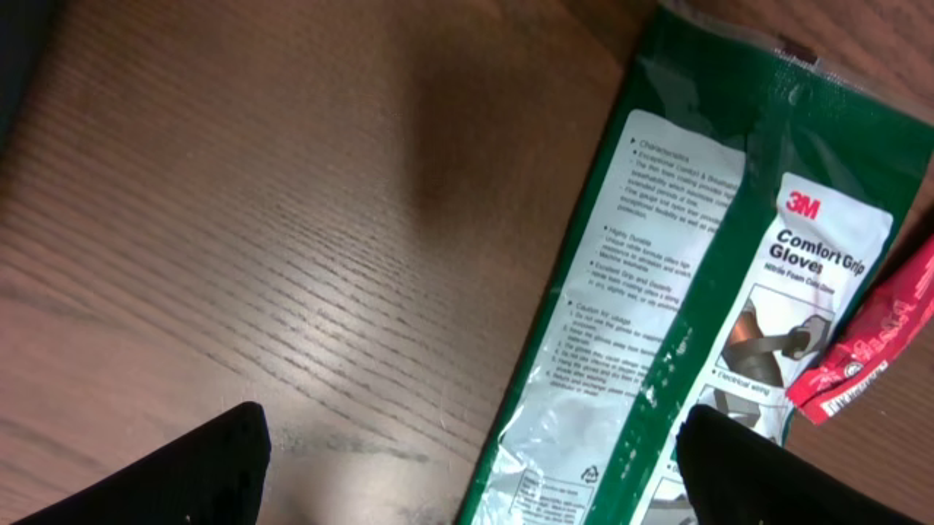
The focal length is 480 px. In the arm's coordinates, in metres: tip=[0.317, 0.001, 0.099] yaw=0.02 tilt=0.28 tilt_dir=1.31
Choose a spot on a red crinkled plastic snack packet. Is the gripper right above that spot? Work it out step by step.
Red crinkled plastic snack packet: pixel (896, 311)
Where the gripper would land: (447, 293)
Offset right in the picture ≈ 0.191 m
Offset up in the picture ≈ -0.005 m
Picture right, in the arm's axes = (cos(yaw), sin(yaw)) = (cos(0.02), sin(0.02)) = (1.000, 0.020)
Picture up, in the arm's axes = (-sin(yaw), cos(yaw)) = (-0.020, 1.000)
Move = offset right × picture right + offset up × picture up = 0.191 × (1.000, 0.020) + (-0.005) × (-0.020, 1.000) = (0.191, -0.001) m
Target = tip + move = (0.317, 0.001) + (0.191, -0.001) = (0.508, 0.000) m
Distance to move = √(0.191² + (-0.001)²) = 0.191 m
Lined up (within 0.02 m)? 0.191 ≥ 0.02, so no
